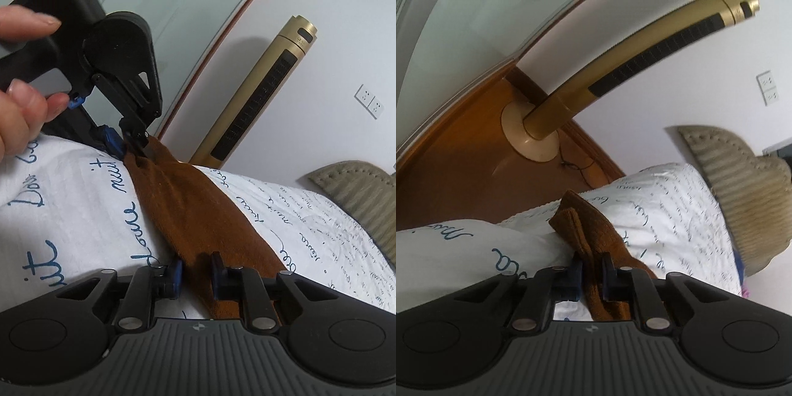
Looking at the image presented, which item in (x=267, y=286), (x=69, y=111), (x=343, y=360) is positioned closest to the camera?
(x=343, y=360)

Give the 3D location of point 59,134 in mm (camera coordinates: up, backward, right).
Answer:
(58, -170, -124)

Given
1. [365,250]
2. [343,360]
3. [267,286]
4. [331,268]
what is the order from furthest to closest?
[365,250] > [331,268] > [267,286] > [343,360]

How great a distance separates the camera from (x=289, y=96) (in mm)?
942

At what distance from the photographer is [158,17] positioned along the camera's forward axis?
43.8cm

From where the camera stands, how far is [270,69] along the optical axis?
712mm

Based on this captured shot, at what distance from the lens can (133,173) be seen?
0.183 meters

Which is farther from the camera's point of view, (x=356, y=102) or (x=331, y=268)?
(x=356, y=102)

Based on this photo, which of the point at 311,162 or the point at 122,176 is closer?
the point at 122,176

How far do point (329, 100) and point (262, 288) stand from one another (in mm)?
1139

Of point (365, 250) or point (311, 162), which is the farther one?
point (311, 162)

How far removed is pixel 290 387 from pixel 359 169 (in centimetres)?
122.9

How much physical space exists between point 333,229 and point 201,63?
0.914 m

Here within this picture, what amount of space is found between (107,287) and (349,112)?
1.216 m

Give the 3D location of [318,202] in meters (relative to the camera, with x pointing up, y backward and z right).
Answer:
(-0.010, -0.602, 0.355)

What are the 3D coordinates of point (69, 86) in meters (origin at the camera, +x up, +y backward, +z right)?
(0.073, -0.116, -0.082)

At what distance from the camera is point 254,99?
78.3 centimetres

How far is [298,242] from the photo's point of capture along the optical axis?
0.283 m

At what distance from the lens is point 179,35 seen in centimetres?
61.1

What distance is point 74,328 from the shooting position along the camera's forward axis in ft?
0.158

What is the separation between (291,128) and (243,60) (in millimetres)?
402

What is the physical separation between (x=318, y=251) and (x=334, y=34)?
1.089 metres

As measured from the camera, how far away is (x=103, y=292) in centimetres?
7.0
